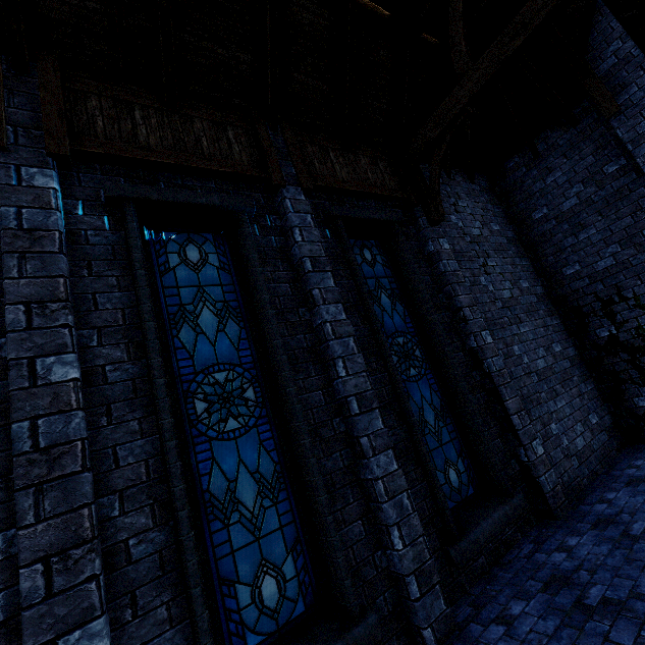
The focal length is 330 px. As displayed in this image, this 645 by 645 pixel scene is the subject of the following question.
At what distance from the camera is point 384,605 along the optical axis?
11.4ft

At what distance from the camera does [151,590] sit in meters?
2.62

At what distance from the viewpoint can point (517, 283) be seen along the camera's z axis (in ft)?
24.0

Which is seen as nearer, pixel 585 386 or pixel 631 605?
pixel 631 605

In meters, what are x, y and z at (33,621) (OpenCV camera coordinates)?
(-1.88, 1.94, 2.09)

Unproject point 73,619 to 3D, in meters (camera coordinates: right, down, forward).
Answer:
(-1.68, 2.00, 2.18)

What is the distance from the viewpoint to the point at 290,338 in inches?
164

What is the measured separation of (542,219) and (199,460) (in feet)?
29.3

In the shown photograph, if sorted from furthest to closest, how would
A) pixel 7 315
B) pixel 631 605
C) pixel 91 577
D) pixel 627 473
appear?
pixel 627 473, pixel 631 605, pixel 7 315, pixel 91 577

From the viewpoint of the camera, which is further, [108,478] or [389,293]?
[389,293]

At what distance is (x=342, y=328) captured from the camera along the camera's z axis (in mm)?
4294

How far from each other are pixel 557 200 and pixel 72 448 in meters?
9.79

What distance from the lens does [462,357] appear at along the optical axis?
225 inches

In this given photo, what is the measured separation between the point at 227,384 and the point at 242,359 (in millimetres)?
360

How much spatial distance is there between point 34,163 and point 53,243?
911mm

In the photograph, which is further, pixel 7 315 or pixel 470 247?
pixel 470 247

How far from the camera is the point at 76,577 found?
2.26 metres

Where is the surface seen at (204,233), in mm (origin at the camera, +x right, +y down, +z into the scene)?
(-1602, -1198, 4412)

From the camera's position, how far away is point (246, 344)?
13.4 feet

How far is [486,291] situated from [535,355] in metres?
1.59

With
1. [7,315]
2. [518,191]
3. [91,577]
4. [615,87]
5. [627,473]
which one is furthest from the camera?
[518,191]

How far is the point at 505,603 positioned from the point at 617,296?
21.4ft

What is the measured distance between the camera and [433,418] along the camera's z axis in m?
5.16
